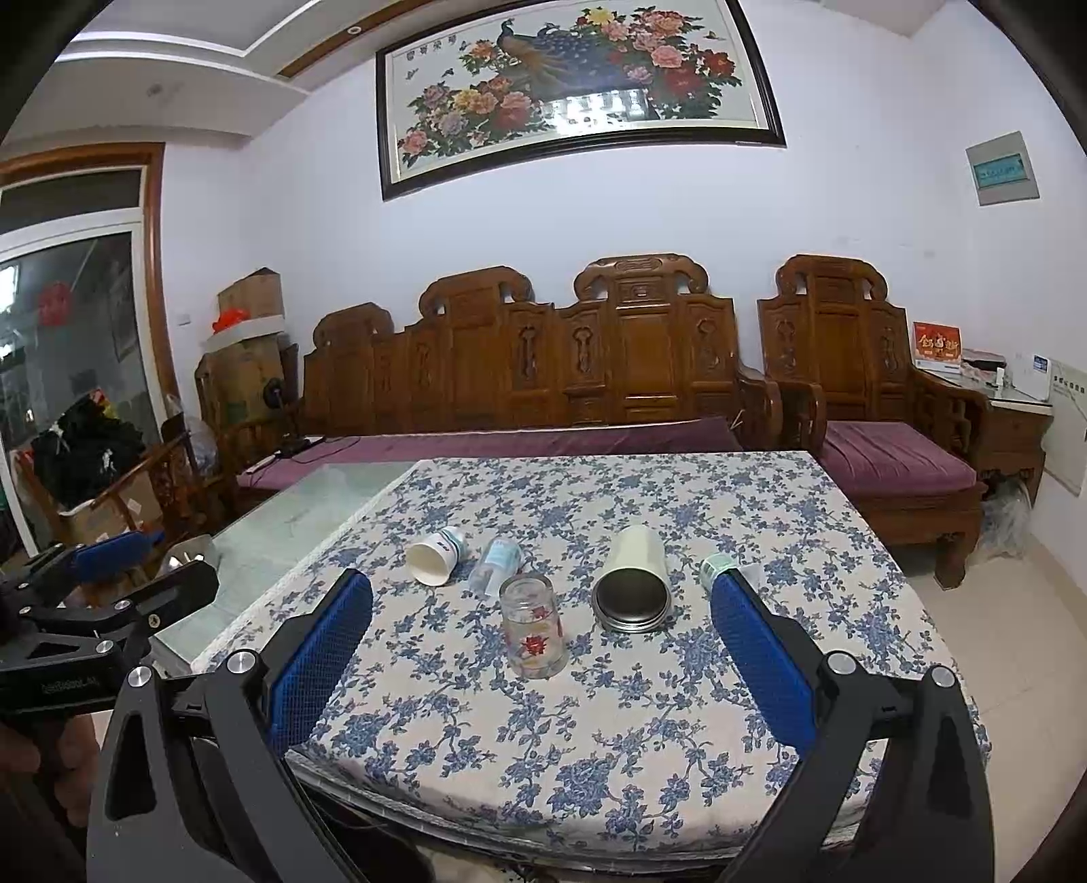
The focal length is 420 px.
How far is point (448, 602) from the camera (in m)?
0.539
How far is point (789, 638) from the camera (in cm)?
7.7
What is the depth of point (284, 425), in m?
1.869
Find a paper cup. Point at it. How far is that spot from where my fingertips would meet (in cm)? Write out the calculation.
Where the fingertips would meet: pixel (545, 573), depth: about 12.9 cm
Paper cup: pixel (432, 559), depth: about 56.4 cm
Ahead = object depth - fingertip depth = 56.4 - 12.9 = 43.5 cm
Right of the fingertips: about -15.5 cm
Down from the fingertips: about 10.6 cm
Distance = sqrt(ahead^2 + right^2 + down^2) = sqrt(43.5^2 + (-15.5)^2 + 10.6^2) = 47.4 cm
